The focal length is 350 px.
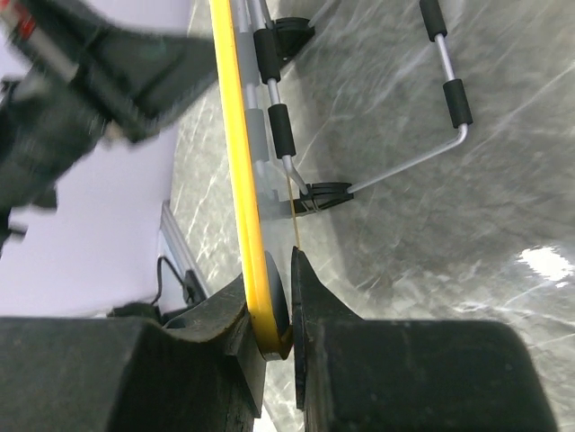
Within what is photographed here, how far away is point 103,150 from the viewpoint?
631mm

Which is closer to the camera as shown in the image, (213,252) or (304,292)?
(304,292)

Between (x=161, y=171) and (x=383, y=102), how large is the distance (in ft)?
1.859

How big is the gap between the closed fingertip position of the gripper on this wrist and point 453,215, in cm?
12.2

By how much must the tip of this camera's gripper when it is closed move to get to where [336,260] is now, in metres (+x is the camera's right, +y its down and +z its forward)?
(0.042, 0.022, 0.158)

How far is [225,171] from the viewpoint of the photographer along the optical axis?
0.484m

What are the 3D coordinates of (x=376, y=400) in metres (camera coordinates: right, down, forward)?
(0.007, 0.016, 0.029)

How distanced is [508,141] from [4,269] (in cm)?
83.4

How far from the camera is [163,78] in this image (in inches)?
8.82

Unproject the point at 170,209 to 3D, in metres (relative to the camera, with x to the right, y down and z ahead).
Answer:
(-0.258, -0.010, 0.731)

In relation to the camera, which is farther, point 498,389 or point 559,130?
point 559,130

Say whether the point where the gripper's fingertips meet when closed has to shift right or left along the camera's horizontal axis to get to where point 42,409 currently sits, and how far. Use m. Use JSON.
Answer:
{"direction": "left", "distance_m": 0.016}

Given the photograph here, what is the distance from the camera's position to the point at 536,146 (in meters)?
0.174

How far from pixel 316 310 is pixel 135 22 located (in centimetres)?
61.2

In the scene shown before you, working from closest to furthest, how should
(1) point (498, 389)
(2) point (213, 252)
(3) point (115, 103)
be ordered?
(1) point (498, 389) < (3) point (115, 103) < (2) point (213, 252)

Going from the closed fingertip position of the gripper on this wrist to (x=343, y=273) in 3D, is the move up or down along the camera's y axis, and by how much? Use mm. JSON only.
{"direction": "down", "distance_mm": 32}

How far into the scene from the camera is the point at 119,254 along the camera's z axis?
0.775m

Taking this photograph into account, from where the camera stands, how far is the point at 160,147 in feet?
2.220

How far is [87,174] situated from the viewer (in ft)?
2.109

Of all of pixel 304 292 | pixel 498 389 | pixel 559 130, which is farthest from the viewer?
pixel 559 130

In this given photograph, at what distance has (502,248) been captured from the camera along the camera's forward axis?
191 mm

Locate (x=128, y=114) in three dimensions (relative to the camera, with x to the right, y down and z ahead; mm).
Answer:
(-102, -61, 216)

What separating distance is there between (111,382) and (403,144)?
0.773 ft

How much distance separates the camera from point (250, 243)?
9.7cm

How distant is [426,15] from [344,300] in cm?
21.8

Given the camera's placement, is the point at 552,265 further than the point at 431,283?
No

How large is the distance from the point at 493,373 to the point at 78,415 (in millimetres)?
36
